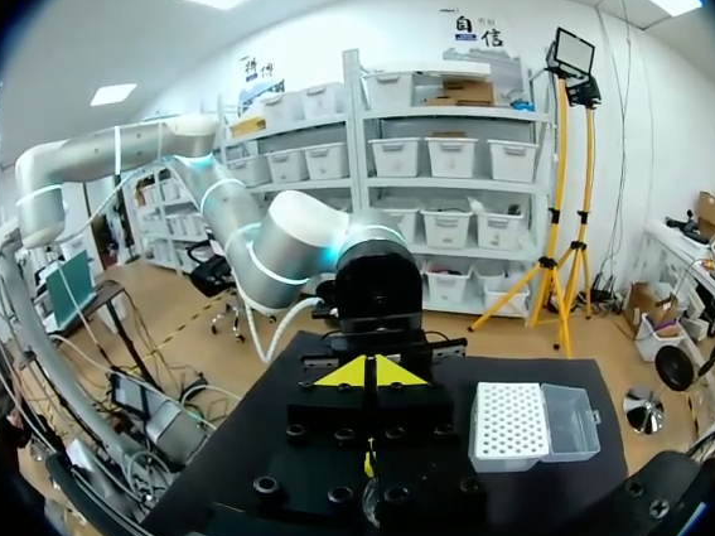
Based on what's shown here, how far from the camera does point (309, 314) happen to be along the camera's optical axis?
6.507 ft

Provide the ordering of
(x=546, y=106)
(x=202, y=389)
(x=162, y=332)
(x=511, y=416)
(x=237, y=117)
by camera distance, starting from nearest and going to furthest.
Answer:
1. (x=511, y=416)
2. (x=546, y=106)
3. (x=202, y=389)
4. (x=162, y=332)
5. (x=237, y=117)

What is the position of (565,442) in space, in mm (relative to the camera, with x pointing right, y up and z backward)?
(306, -267, -240)

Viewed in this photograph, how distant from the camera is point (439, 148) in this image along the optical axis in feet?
4.306

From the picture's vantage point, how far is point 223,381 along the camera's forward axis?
1388 mm

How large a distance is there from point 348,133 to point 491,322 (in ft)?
5.114

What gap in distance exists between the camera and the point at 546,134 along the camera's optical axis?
119.2cm

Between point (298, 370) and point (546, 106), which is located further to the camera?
point (546, 106)

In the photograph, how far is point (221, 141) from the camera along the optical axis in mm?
1865

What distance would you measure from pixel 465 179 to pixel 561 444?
139.3 centimetres

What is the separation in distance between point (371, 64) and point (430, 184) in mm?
1157

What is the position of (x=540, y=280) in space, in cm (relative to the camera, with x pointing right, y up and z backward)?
(111.9, -8.5, -135.7)

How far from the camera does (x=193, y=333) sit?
1.821m

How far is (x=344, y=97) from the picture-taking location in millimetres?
1360

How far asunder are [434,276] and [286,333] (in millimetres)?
1082

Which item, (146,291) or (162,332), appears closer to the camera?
(162,332)

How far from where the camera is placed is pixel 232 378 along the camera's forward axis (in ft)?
4.625

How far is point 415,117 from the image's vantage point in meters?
1.654

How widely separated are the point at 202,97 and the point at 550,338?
4.089 m

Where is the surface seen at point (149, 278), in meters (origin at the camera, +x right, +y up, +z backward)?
(-2.959, -0.162, -2.927)

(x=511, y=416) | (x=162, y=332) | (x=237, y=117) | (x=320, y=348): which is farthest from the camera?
(x=237, y=117)

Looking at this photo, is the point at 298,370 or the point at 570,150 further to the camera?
the point at 570,150

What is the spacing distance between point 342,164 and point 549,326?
1.806 metres
